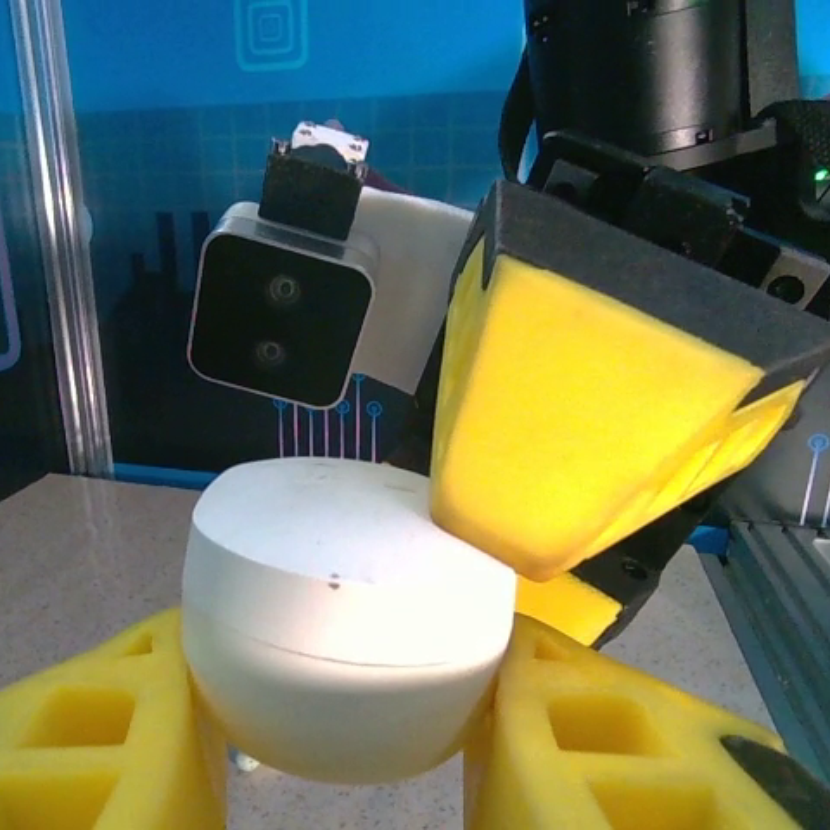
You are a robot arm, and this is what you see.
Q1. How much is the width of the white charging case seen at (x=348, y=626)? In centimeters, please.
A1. approximately 3.5 cm

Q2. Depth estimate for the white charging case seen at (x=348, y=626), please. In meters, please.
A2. approximately 0.063 m

